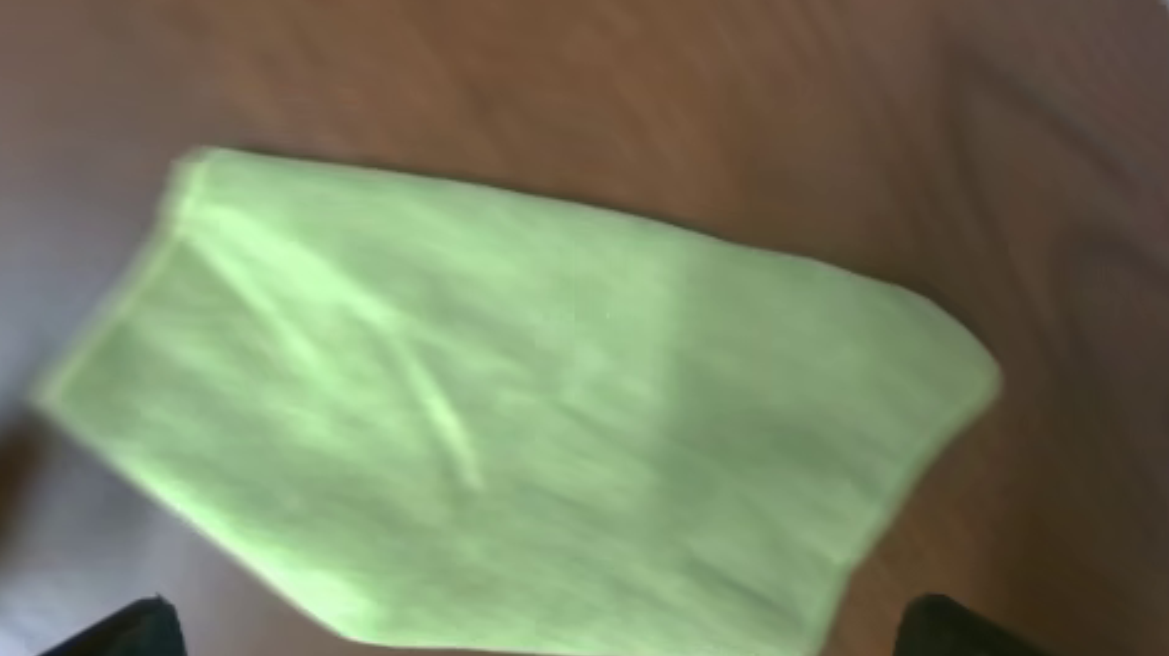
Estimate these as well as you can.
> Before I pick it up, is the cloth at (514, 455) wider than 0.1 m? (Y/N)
Y.
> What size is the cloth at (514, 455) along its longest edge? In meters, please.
0.336 m.
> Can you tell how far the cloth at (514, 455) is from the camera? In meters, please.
0.315 m.
